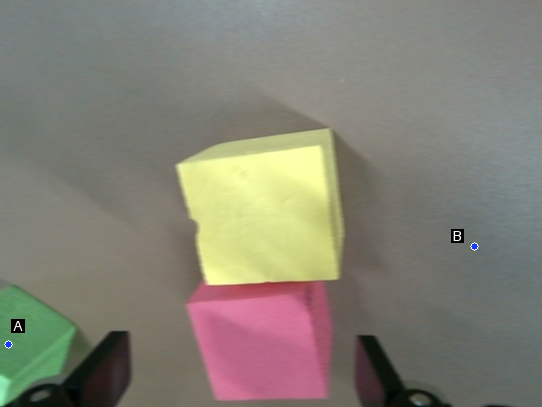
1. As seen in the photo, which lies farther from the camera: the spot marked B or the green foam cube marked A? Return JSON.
{"estimate": "green foam cube marked A"}
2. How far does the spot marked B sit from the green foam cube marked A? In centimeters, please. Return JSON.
{"estimate_cm": 29.6}
